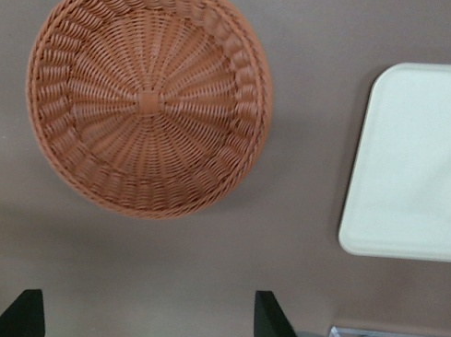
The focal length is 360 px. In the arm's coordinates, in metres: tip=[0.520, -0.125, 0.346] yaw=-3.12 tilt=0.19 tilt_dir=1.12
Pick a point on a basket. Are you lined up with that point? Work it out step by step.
Basket: pixel (148, 92)
Going straight down, the gripper lands at: (189, 136)
Error right in the picture ≈ -0.053 m
Error up in the picture ≈ 0.058 m
Picture right, in the arm's axes = (cos(yaw), sin(yaw)) = (cos(-3.12), sin(-3.12)) = (-1.000, -0.022)
Picture up, in the arm's axes = (-sin(yaw), cos(yaw)) = (0.022, -1.000)
Move = error right · picture right + error up · picture up = -0.053 · (-1.000, -0.022) + 0.058 · (0.022, -1.000) = (0.054, -0.057) m
Target = tip + move = (0.520, -0.125) + (0.054, -0.057) = (0.574, -0.182) m
Distance to move = √(0.054² + (-0.057)²) = 0.079 m
Lined up (within 0.02 m)? 0.079 ≥ 0.02, so no
